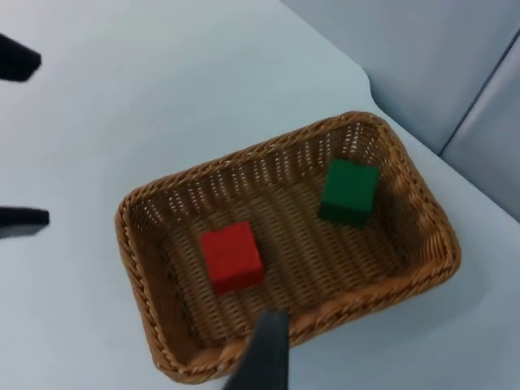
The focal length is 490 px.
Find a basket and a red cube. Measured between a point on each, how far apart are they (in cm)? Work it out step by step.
Basket: at (333, 274), depth ≈ 50.3 cm
Red cube: at (233, 263), depth ≈ 45.3 cm
Offset in the image plane ≈ 10.0 cm
Depth offset = 50.3 - 45.3 = 5.0 cm
Distance = sqrt(offset in the image plane^2 + depth offset^2) = sqrt(10.0^2 + 5.0^2) = 11.2 cm
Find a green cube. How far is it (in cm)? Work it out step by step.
Location: (351, 184)
Edges: (342, 223), (355, 164)
Apparent size = sqrt((355 - 342)^2 + (223 - 164)^2) = 60 px
True size ≈ 6.3 cm
Distance = focal length * true size / apparent size = 490 * 6.3 / 60 = 51.5 cm
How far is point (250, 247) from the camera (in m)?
0.46
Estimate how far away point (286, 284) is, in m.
0.50
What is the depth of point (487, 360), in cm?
47.7
